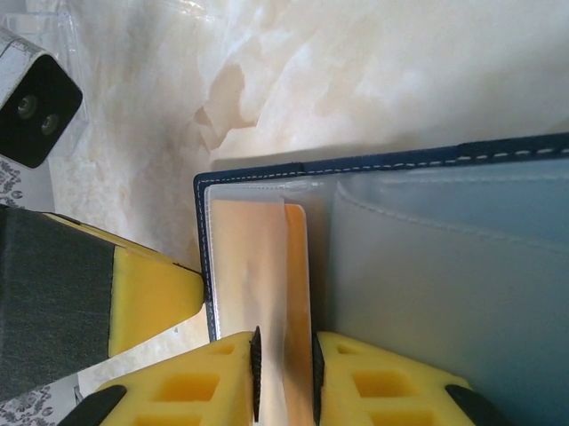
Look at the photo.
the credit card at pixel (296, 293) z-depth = 4 inches
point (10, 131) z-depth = 5 inches
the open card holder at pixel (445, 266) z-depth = 3 inches
